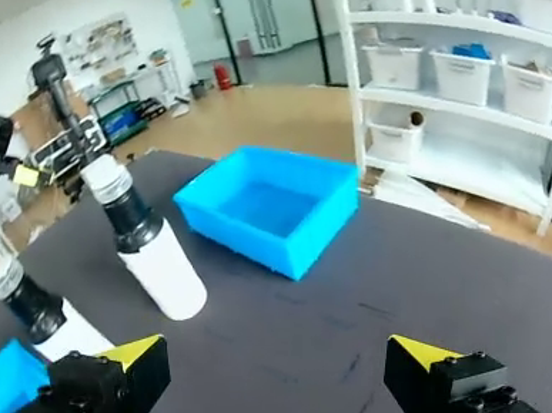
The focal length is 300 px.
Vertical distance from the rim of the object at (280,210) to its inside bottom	7cm
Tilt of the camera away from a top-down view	54 deg
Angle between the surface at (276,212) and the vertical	87 deg
